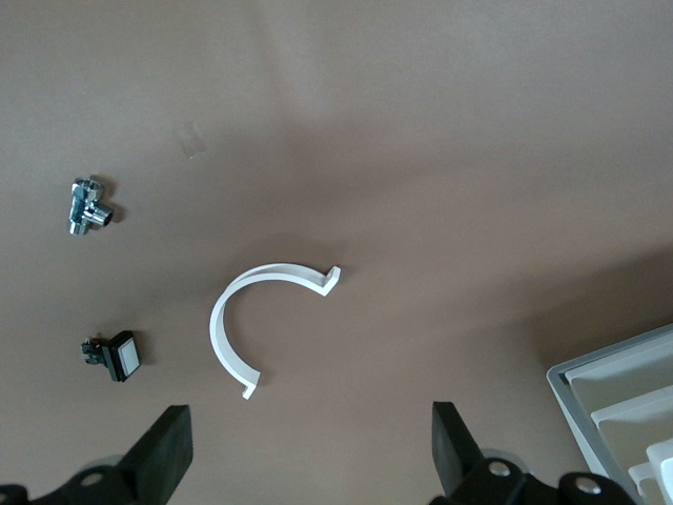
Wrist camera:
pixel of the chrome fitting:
87,205
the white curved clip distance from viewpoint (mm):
458
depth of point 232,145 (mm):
388
